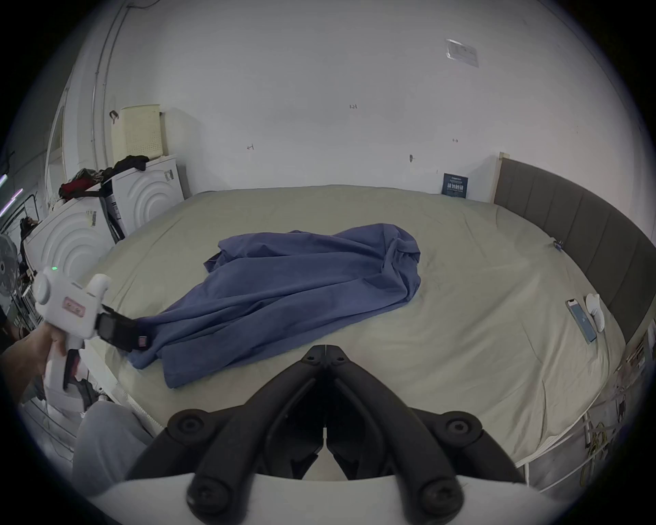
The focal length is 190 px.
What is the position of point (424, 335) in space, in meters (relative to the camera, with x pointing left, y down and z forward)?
(-0.139, 0.105, 0.245)

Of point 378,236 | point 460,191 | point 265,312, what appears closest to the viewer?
point 265,312

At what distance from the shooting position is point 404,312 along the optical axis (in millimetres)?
283

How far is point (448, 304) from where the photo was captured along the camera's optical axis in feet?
0.946

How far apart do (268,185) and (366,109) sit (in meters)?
0.755

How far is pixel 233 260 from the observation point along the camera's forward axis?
13.89 inches

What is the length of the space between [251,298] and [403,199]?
29.83 inches

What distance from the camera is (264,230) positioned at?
534 millimetres

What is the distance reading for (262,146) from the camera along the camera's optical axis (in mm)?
1016

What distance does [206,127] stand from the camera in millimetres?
950

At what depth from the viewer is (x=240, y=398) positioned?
0.177m

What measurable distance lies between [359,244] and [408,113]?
971 mm

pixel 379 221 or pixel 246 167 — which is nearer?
pixel 379 221

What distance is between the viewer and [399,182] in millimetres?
1033

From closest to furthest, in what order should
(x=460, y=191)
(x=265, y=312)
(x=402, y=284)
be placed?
(x=265, y=312) → (x=402, y=284) → (x=460, y=191)

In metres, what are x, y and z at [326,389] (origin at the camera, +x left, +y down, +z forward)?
(0.001, 0.062, 0.083)

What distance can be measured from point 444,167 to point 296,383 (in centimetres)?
126.8

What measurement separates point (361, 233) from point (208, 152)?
133.6cm

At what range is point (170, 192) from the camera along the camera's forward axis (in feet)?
3.259

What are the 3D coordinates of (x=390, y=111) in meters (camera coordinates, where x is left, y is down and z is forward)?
(-0.341, -0.827, 0.812)

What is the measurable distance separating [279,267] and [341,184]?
81.1 cm

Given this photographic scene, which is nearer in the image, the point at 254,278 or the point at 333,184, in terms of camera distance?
the point at 254,278

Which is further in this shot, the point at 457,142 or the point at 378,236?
the point at 457,142
